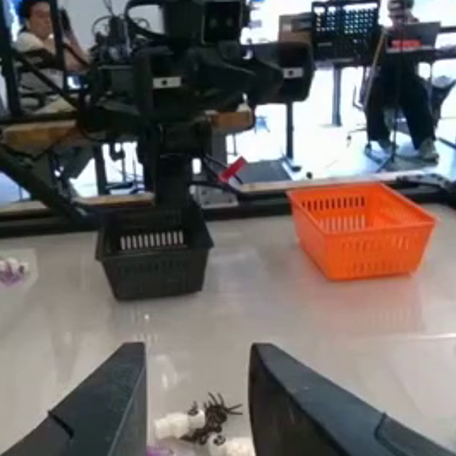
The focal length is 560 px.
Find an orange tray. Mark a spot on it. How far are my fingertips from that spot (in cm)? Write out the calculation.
Where the fingertips would meet: pixel (212, 379), depth: about 10.9 cm
Orange tray: pixel (357, 252), depth: about 53.1 cm
Ahead = object depth - fingertip depth = 53.1 - 10.9 = 42.2 cm
Right of the fingertips: about 17.9 cm
Down from the fingertips: about -4.8 cm
Straight-line distance = sqrt(ahead^2 + right^2 + down^2) = sqrt(42.2^2 + 17.9^2 + (-4.8)^2) = 46.1 cm
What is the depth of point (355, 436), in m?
0.071
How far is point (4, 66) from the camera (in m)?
2.024
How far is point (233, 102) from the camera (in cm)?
54.4
